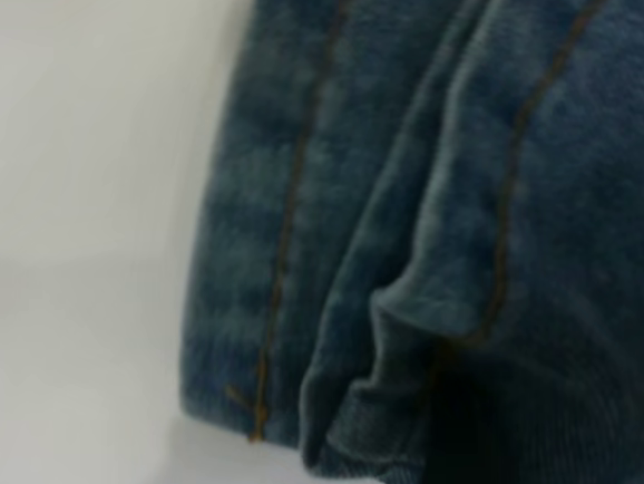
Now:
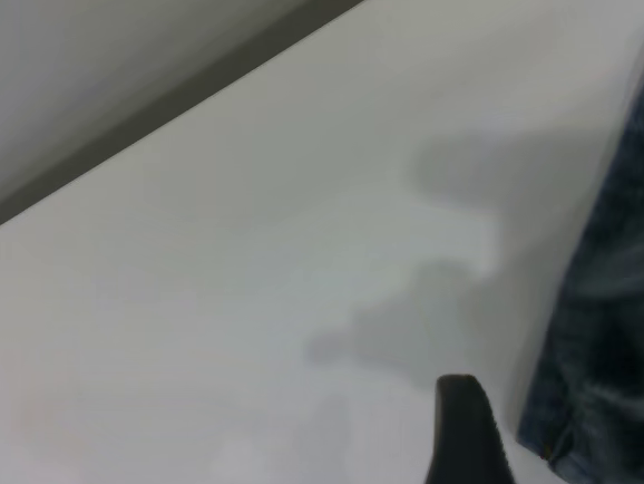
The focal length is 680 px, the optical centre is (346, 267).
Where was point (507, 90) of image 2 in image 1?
out of view
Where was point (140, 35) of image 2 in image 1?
out of view
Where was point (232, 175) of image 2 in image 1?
out of view
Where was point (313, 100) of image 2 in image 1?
out of view
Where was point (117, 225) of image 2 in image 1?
out of view
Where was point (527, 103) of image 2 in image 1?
out of view
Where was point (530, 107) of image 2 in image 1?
out of view
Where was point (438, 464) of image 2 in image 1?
on the gripper
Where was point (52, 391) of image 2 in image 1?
out of view
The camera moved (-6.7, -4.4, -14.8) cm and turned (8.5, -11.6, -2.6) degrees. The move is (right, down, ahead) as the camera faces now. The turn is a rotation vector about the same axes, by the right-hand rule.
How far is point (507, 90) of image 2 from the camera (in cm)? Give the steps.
In image 1: out of view, so can't triangulate
Depth by eye ~ 29.8 cm
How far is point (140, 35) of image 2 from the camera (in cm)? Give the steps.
In image 1: out of view, so can't triangulate
Depth by eye ~ 39.8 cm
